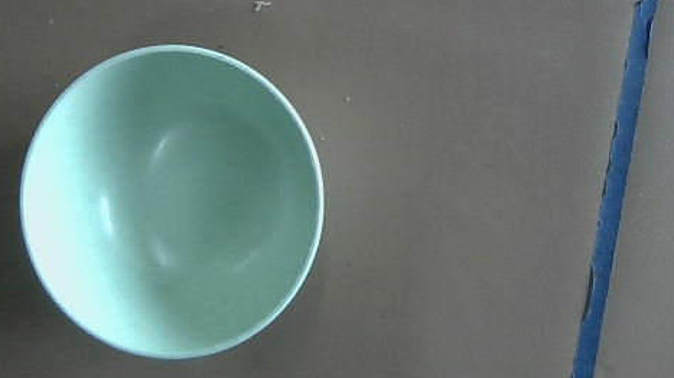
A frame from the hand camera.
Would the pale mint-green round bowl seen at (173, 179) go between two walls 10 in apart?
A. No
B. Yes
B.
